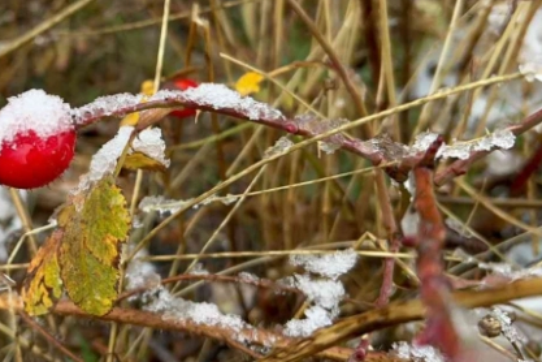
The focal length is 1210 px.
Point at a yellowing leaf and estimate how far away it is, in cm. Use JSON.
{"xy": [94, 248], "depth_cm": 18.7}
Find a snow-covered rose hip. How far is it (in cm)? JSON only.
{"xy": [18, 141], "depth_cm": 18.2}
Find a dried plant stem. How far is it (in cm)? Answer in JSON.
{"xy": [293, 7], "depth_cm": 22.4}
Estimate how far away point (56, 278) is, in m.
0.190
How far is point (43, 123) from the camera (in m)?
0.184
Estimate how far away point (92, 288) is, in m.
0.187
